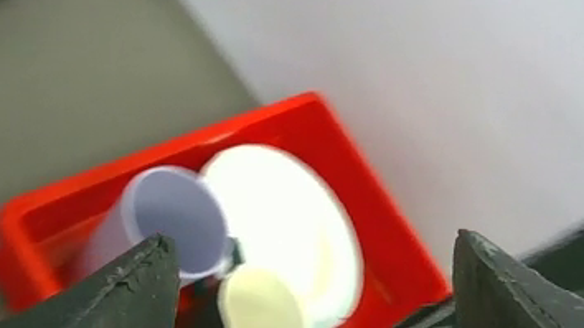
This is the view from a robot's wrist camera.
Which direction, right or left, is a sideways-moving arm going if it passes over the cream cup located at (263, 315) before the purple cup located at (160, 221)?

Left

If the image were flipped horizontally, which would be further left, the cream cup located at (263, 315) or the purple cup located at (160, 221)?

The cream cup

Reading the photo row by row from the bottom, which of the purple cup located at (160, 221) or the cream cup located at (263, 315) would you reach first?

The cream cup

